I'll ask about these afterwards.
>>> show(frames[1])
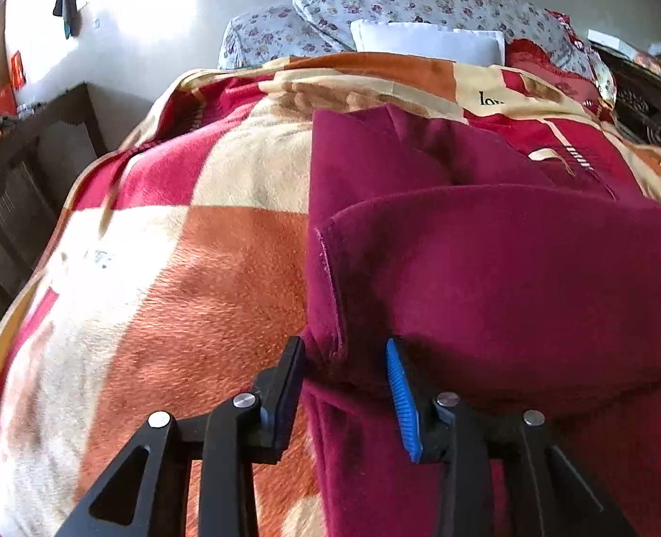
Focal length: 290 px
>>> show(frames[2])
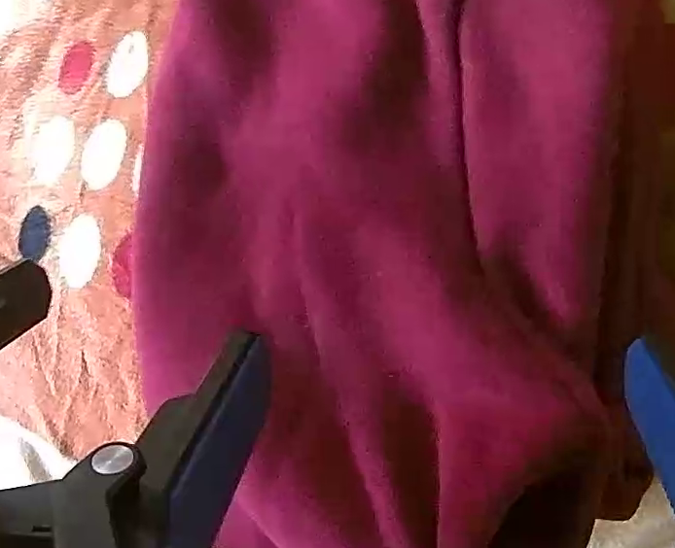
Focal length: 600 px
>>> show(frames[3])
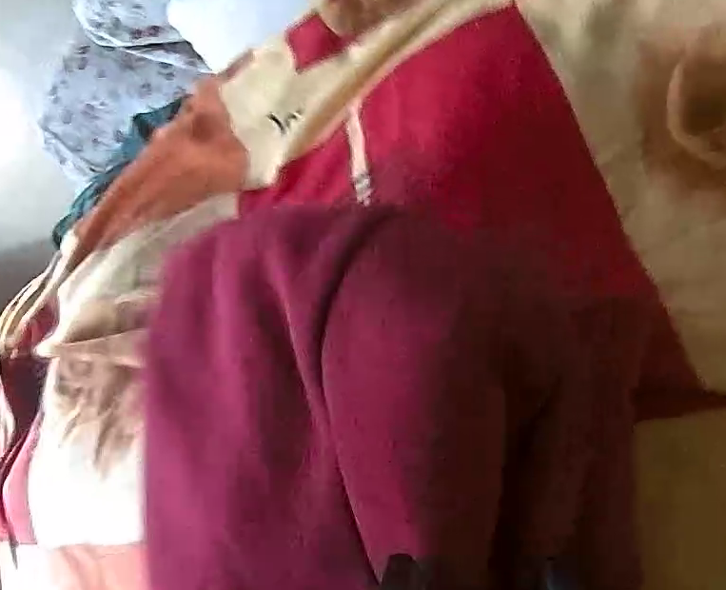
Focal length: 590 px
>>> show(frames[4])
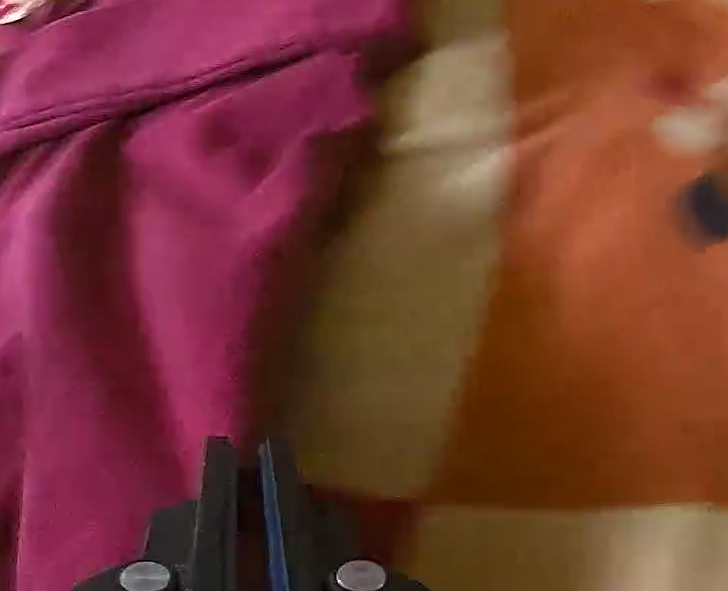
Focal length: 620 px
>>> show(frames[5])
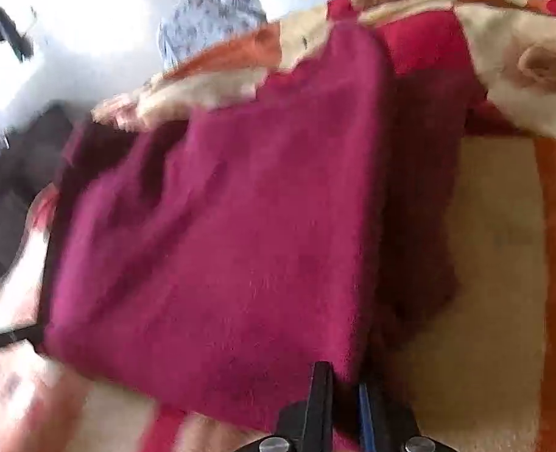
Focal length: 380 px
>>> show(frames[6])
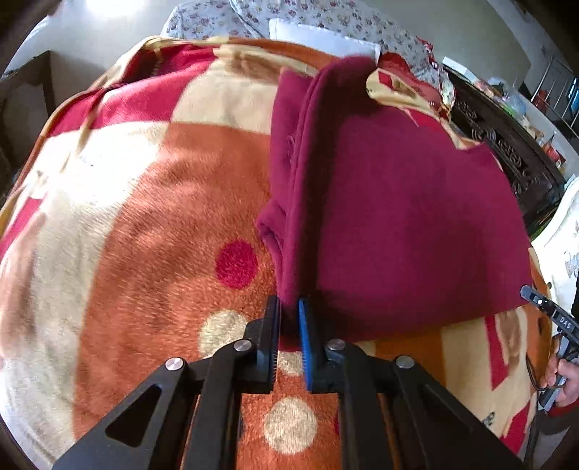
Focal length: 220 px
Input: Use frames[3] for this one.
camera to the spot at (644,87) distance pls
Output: 25.9 cm
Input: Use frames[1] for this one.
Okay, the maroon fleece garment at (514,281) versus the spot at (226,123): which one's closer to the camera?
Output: the maroon fleece garment at (514,281)
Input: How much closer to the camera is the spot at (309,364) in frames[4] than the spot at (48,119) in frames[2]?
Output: 10.5 cm
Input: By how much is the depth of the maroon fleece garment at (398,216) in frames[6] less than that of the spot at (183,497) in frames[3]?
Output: 5.7 cm
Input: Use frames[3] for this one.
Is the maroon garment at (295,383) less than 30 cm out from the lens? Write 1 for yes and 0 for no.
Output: 1
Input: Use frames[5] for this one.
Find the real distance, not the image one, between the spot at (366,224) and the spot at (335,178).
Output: 3.5 cm
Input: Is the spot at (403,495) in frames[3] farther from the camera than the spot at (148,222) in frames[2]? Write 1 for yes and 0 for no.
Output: 0
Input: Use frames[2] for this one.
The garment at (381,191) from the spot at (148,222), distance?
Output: 8.6 cm
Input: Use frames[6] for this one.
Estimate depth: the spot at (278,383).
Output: 10.8 cm
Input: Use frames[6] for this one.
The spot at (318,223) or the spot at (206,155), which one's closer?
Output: the spot at (318,223)
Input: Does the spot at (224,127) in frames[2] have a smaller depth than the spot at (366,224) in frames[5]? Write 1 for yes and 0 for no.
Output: 0
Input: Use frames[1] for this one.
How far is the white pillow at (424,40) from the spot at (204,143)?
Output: 61.7 cm
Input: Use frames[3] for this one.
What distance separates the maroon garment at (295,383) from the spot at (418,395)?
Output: 4.9 cm
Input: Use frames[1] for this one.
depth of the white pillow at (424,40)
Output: 50.7 cm
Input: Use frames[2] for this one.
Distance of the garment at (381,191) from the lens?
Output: 16.9 cm
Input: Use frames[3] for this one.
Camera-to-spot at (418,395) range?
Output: 13.8 cm
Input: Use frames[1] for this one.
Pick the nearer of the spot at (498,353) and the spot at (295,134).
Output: the spot at (498,353)
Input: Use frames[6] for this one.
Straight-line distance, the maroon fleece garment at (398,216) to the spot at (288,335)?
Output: 10.1 cm
